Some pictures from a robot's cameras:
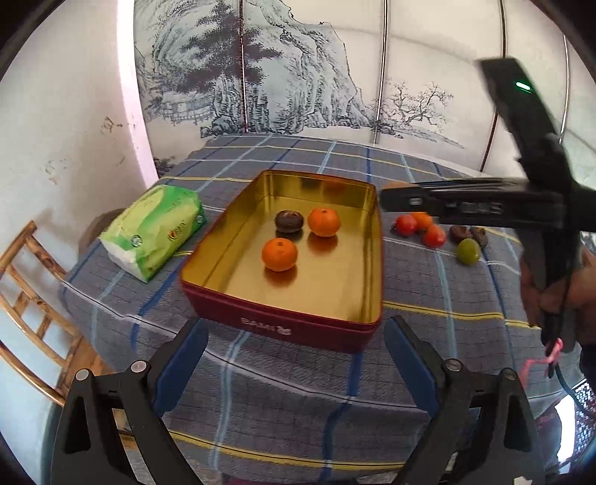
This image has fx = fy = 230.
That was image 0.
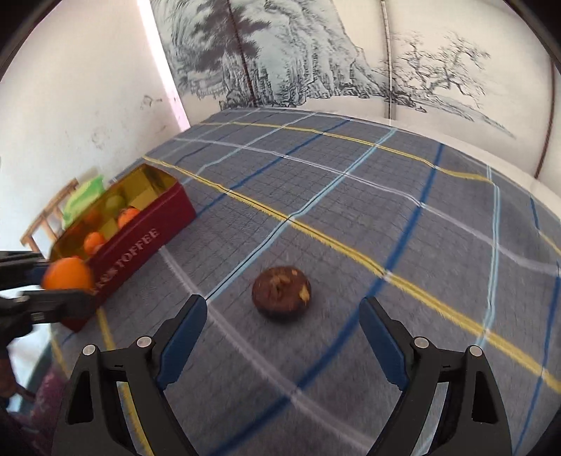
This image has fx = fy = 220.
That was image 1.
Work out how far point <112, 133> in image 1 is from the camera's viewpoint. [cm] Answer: Point <112, 133> in image 1 sits about 73.0 centimetres away.
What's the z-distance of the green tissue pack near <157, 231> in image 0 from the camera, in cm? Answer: The depth is 23.7 centimetres.
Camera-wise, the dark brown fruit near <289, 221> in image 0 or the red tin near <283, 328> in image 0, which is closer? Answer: The red tin.
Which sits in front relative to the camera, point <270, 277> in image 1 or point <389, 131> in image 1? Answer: That would be point <270, 277> in image 1.
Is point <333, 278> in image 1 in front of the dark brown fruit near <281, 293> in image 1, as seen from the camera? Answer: no
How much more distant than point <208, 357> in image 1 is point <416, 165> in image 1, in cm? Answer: About 12.1 centimetres further away.
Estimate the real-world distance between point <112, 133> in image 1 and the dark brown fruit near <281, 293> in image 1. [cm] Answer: About 116.2 centimetres, straight-line.
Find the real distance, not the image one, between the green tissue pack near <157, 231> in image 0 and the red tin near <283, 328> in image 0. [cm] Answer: 18.7 centimetres or so.
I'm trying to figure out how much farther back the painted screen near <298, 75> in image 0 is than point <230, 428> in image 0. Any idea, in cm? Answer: Depth difference is 48.6 centimetres.
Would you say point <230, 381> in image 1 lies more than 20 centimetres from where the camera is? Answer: no
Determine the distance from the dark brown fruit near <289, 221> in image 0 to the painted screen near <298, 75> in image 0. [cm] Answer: 66.5 centimetres or so.
